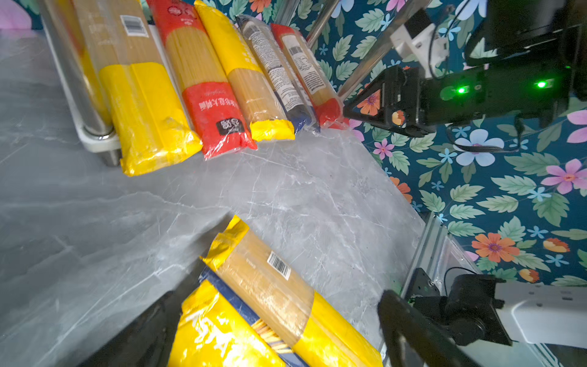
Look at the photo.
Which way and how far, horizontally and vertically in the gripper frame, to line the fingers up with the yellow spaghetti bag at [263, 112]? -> Left: 3.1 cm and up: 3.6 cm
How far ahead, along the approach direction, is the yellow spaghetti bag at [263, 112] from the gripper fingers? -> 27.7 cm
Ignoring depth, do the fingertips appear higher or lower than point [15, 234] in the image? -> Lower
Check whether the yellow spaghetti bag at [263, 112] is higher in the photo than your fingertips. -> Yes
